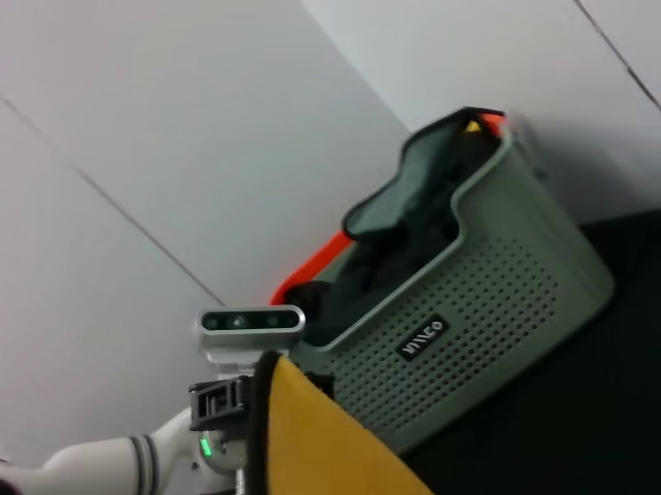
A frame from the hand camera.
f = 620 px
Depth to pixel x=501, y=31, please. 724 millimetres
Say the depth of pixel x=212, y=286. 856 millimetres
is pixel x=13, y=218 more distant from the lens than pixel x=633, y=410
Write 1 for yes and 0 for no. 1
If you measured from the camera, would pixel x=581, y=133 or pixel x=603, y=328 be closer? Pixel x=603, y=328
What distance is pixel x=403, y=441 from the camera at? 676 millimetres
distance pixel x=501, y=31 and pixel x=212, y=286 487 millimetres
